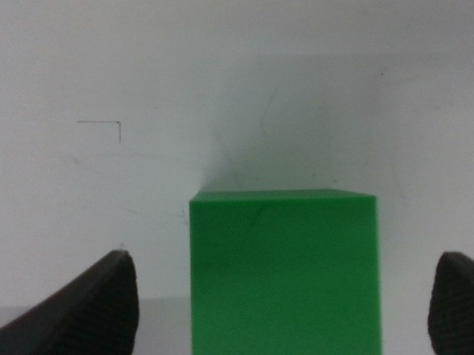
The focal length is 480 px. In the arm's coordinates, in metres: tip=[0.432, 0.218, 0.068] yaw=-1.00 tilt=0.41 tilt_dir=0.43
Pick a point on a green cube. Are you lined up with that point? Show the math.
Green cube: at (286, 270)
Spot straight below the gripper: (277, 280)
Gap right in the picture: about 0.002 m
Gap up in the picture: about 0.002 m
Picture right, in the arm's axes = (cos(yaw), sin(yaw)) = (cos(-1.00), sin(-1.00)) = (0.540, -0.841)
Picture up, in the arm's axes = (-sin(yaw), cos(yaw)) = (0.841, 0.540)
Move = gap right * picture right + gap up * picture up = 0.002 * (0.540, -0.841) + 0.002 * (0.841, 0.540) = (0.003, -0.001) m
Target = tip + move = (0.432, 0.218) + (0.003, -0.001) = (0.435, 0.217) m
Distance to move = sqrt(0.003^2 + (-0.001)^2) = 0.003 m
Lined up (within 0.02 m)? 0.003 < 0.02, so yes
